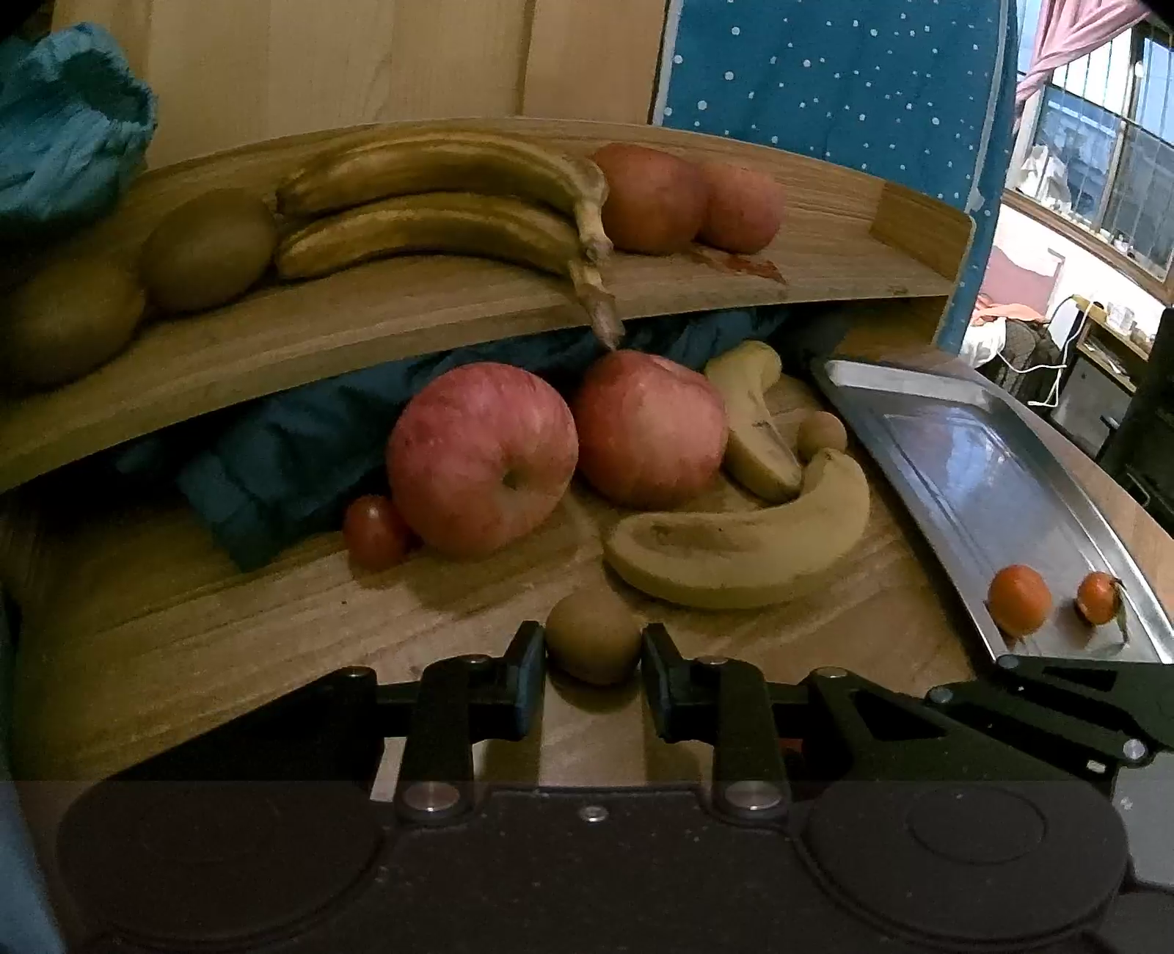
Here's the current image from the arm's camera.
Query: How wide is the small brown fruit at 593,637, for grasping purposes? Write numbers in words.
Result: One inch.
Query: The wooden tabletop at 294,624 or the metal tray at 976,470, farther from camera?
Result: The metal tray.
